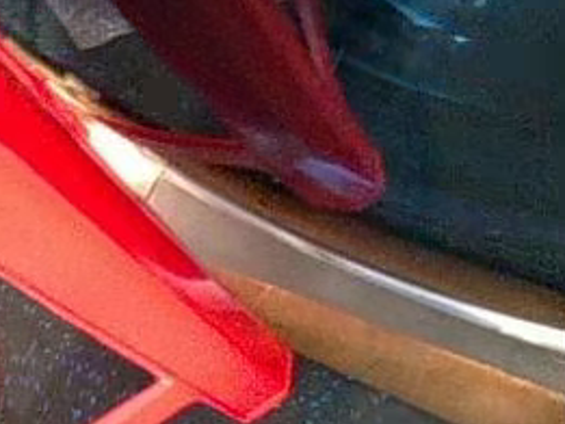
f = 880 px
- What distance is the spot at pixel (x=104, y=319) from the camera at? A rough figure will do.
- Roughly 42 cm.
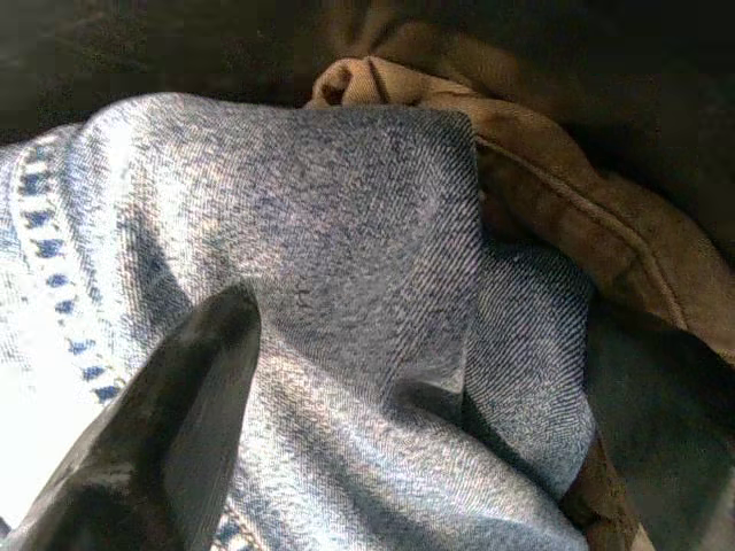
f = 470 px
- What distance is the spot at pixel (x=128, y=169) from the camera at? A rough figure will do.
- Roughly 9 cm.
